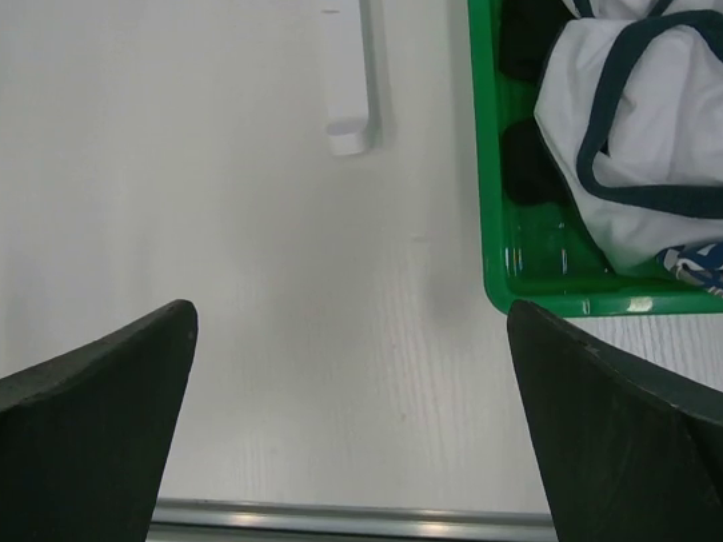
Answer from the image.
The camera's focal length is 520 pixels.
Q1. Tell me the along-axis distance from the gripper's tips to the green tray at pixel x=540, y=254. (in m) Number only.
A1. 0.116

Q2. Would you say the green tray is left or right of the gripper?
A2. right

Q3. Teleop check — nudging the hand 0.23 metres forward, would it still be short of the white cloth at pixel x=694, y=123? Answer yes or no.
A3. No

Q4. Which way is the white cloth at pixel x=694, y=123, left or right of the gripper jaws?
A4. right

